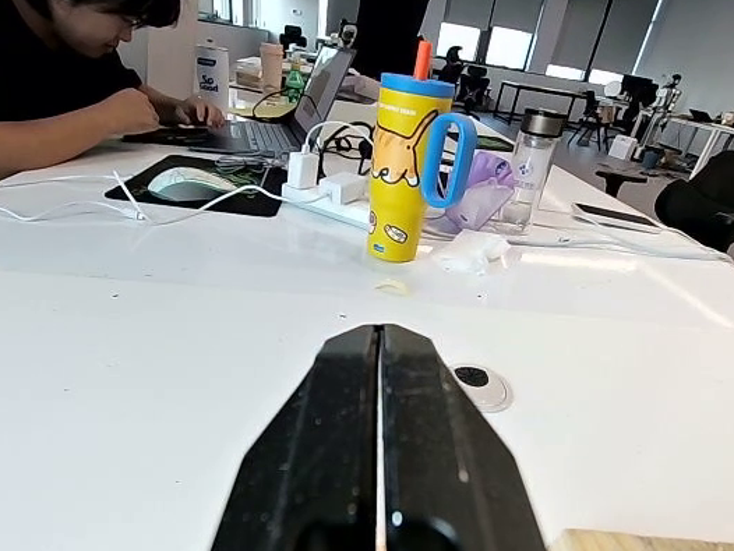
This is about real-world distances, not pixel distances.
Q: What is the direct line distance between point (242, 271) and point (214, 59)? A rough figure will do.
A: I'd say 1045 millimetres.
Q: What's the straight distance from point (303, 110) over to point (92, 141)? A rough figure will do.
A: Roughly 532 millimetres in a straight line.
Q: Point (242, 271) or point (92, 141), which one's closer?
A: Closer: point (242, 271)
Q: please estimate depth for point (349, 366)
A rough figure will do.
A: I'd say 74 millimetres.
Q: Depth comparison between point (303, 110) and point (536, 364): which is farther?
A: I think point (303, 110).
Q: How far away from the viewer does point (214, 59) sit? A rough figure will do.
A: Point (214, 59) sits about 1271 millimetres away.
Q: Depth reading at point (271, 433)? A rough figure will do.
A: Approximately 61 millimetres.
